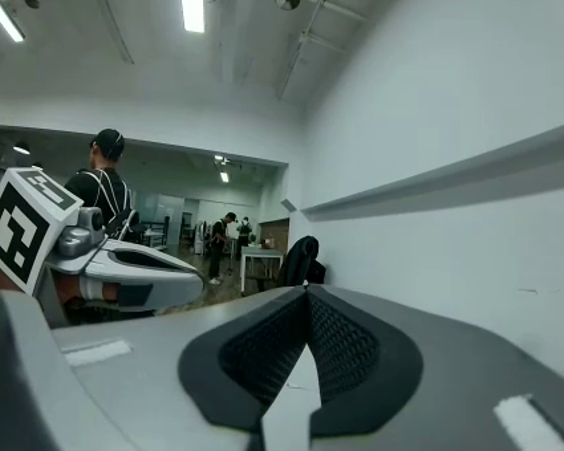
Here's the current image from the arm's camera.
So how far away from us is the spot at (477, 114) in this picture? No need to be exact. About 45 centimetres.
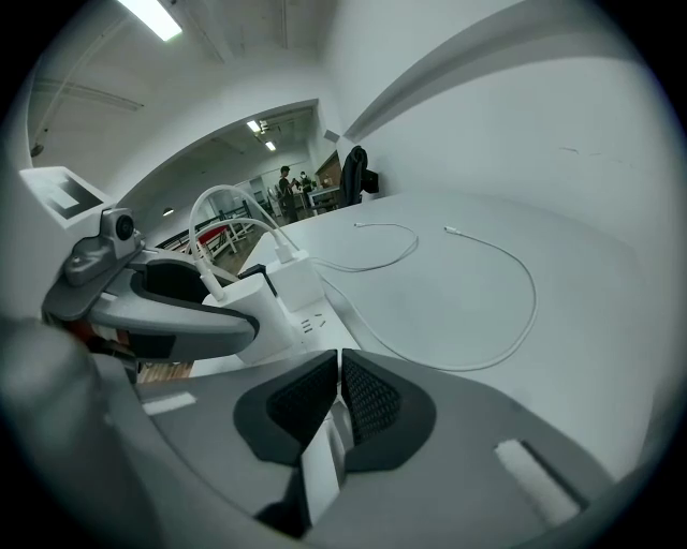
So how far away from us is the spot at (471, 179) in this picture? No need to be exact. About 70 centimetres.
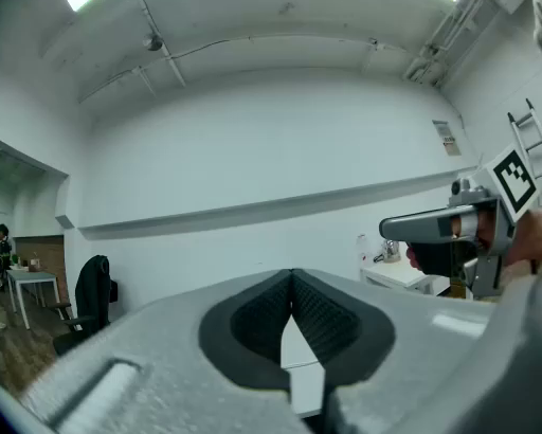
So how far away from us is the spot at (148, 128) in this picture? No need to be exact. About 150 centimetres.
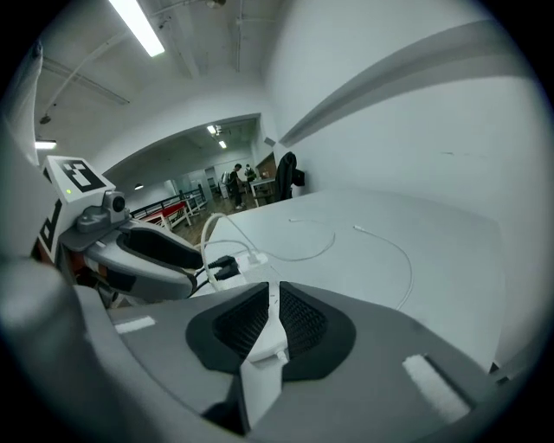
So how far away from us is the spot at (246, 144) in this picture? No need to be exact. About 540 centimetres.
